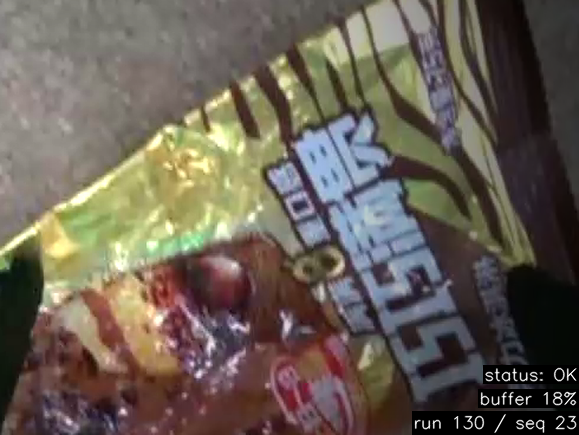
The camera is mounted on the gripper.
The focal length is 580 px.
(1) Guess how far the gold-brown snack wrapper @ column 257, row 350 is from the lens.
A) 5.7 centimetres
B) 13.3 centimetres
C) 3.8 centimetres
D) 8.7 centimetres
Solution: B)
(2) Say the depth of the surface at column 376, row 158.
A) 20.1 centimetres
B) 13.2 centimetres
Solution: B)
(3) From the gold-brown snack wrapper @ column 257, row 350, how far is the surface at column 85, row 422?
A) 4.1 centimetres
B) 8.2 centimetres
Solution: A)
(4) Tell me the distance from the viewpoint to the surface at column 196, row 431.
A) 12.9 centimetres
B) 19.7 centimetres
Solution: A)
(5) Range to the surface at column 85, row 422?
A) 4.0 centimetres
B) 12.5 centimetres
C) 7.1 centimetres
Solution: B)
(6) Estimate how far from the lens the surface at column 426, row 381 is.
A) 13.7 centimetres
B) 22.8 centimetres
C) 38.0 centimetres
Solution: A)
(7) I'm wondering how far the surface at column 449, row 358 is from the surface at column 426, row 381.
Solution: 0.6 centimetres.
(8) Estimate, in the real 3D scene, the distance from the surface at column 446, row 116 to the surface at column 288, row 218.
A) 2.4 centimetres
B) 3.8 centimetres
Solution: B)
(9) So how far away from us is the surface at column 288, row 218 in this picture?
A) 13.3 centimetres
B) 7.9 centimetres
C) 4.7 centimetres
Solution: A)
